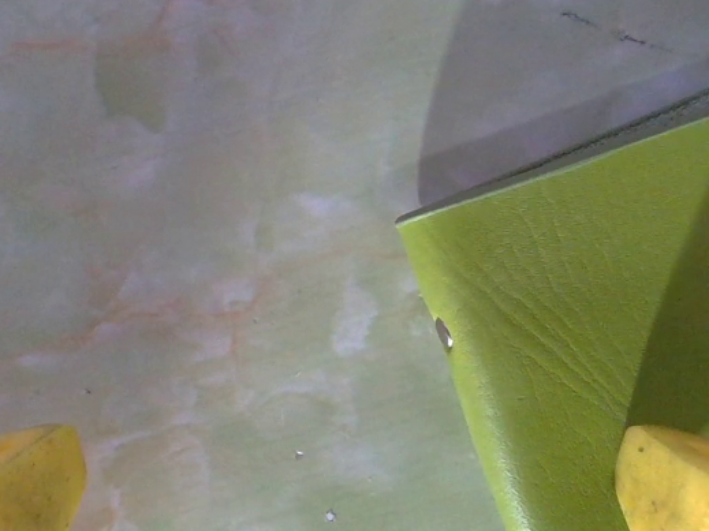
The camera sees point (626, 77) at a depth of 109 mm.
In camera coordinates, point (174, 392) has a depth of 107 mm.
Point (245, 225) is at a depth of 107 mm.
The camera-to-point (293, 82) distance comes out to 107 mm.
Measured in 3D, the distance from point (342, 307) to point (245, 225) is 25 mm.
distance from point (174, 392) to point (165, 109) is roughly 57 mm
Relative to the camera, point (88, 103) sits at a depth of 105 mm.
